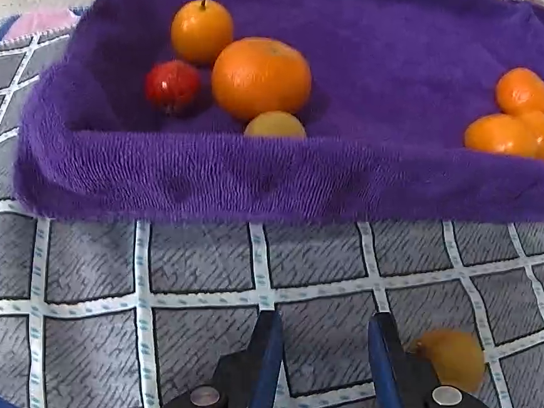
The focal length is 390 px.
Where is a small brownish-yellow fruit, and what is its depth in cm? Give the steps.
Pixel: (277, 123)
Edge pixels: (249, 123), (302, 125)
Size in pixels = sqrt((302 - 249)^2 + (125 - 123)^2) = 53 px
Real size: about 2.0 cm
Distance from the camera = focal length * real size / size in pixels = 390 * 2.0 / 53 = 14.7 cm
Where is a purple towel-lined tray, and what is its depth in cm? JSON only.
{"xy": [409, 52], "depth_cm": 23.0}
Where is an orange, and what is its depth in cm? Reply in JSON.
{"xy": [260, 74], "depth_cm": 13.7}
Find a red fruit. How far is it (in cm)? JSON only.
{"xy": [173, 83], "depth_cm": 14.0}
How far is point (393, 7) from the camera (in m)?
0.260
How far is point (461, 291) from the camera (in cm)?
15.1
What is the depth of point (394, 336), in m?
0.099
